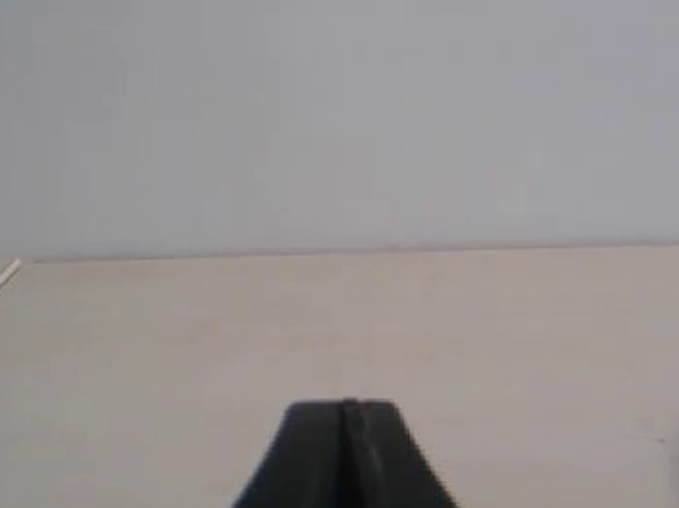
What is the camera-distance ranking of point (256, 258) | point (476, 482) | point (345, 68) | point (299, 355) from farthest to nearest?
point (256, 258) > point (345, 68) > point (299, 355) > point (476, 482)

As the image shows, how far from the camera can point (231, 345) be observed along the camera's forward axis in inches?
23.89

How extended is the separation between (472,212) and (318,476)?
0.607 m

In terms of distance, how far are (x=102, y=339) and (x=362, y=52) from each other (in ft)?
0.847

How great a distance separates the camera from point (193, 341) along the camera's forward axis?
0.614 m

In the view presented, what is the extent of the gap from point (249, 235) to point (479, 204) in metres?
0.175

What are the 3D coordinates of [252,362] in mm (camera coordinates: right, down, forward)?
(-53, 67, 585)

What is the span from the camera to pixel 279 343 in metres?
0.602

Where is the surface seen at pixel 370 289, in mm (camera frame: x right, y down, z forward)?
(21, 25, 660)

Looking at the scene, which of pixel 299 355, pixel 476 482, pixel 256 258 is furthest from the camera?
pixel 256 258

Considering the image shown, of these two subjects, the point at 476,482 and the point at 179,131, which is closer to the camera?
the point at 476,482

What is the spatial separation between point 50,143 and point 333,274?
0.753 ft

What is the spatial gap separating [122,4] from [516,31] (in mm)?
266

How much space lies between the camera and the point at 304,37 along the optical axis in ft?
2.088

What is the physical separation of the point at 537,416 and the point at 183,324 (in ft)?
0.816

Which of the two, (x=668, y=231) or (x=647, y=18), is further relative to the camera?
(x=668, y=231)

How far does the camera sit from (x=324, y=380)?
0.560 metres

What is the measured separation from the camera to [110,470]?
1.635 feet

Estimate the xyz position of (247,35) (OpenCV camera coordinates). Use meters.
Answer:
(-0.063, -0.149, 0.640)

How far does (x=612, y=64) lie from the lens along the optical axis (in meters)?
0.627

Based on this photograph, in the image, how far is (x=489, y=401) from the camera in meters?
0.526

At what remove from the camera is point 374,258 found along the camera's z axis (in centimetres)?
70.5
